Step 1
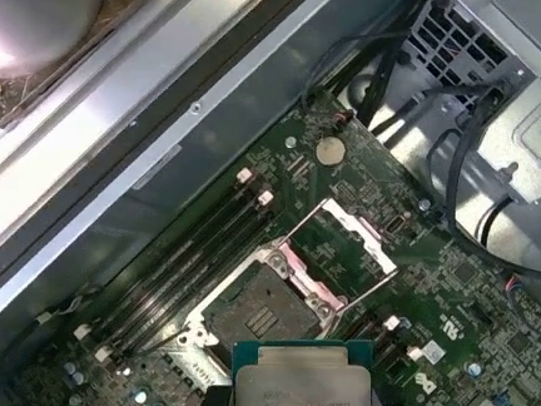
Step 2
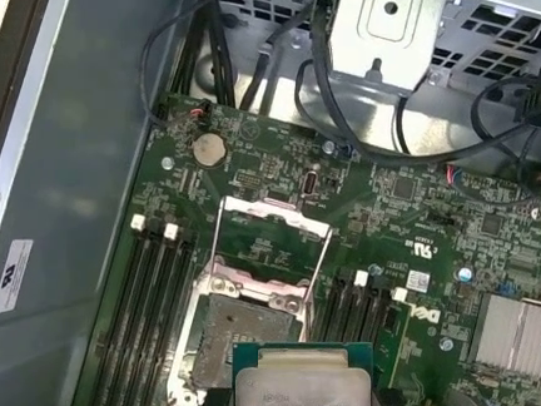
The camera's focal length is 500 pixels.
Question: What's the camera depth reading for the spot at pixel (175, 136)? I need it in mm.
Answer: That's 313 millimetres.

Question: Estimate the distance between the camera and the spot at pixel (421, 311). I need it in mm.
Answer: Roughly 301 millimetres.

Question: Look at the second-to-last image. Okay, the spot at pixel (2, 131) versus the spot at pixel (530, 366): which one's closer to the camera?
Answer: Should be the spot at pixel (530, 366).

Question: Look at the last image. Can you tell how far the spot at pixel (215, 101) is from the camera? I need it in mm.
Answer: Maybe 330 millimetres.

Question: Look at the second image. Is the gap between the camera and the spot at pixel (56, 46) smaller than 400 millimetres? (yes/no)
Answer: yes

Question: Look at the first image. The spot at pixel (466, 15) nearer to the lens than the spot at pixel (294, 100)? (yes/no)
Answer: yes

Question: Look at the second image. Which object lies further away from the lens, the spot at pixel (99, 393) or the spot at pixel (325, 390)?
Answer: The spot at pixel (99, 393), I'd say.

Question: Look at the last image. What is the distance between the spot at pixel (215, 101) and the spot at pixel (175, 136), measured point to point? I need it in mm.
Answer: Roughly 38 millimetres.

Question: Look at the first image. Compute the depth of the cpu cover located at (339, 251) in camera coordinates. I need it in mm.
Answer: That's 337 millimetres.

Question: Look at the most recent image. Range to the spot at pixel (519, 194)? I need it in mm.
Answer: Maybe 307 millimetres.

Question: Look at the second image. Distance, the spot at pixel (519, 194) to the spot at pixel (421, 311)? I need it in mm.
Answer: They're about 95 millimetres apart.

